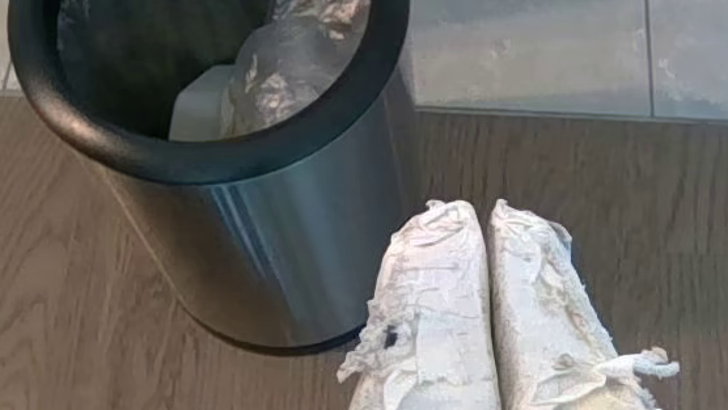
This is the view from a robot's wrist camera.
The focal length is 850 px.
The spot at (369, 151) to the spot at (20, 277), how far (centimetres)?
roughly 42.5 cm
What distance is the spot at (317, 172) from the camera at (centimetres)?
roughly 43.5 cm
If you measured straight from the spot at (117, 326) to the spot at (195, 270) with a ruler, what would you get (centimetres)?
roughly 21.1 cm
How far does the spot at (499, 185) lie from the point of view of this shot (centimetres)?
roughly 76.4 cm
Estimate depth: the spot at (20, 277). Report lengths in centimetres.
roughly 74.2 cm
